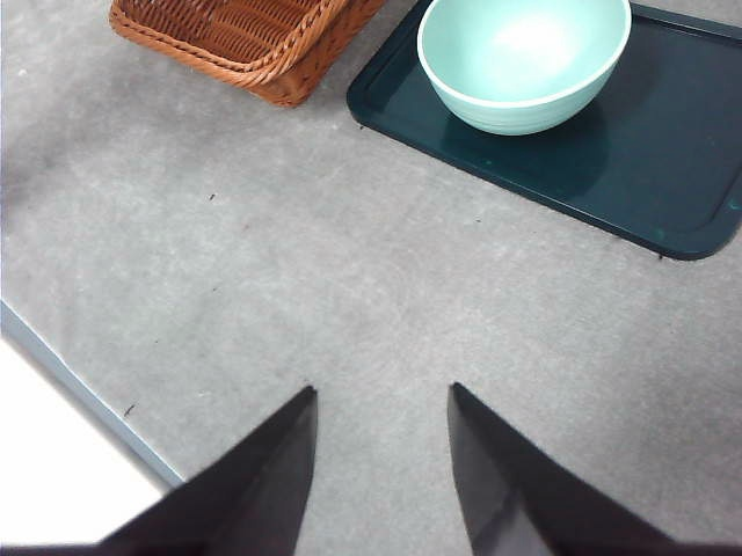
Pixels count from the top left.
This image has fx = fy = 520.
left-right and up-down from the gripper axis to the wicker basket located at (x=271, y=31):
3.6 in to the left; 4.1 in up
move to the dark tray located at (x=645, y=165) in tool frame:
6.1 in to the right; 0.8 in up; 8.2 in forward
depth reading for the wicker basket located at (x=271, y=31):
17.2 in
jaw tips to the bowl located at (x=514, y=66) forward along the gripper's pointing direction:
11.2 in
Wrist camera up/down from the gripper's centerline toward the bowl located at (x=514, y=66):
Up
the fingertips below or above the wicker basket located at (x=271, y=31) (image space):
Below
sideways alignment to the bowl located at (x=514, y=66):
3.6 in to the right
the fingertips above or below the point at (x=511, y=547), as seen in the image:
Above
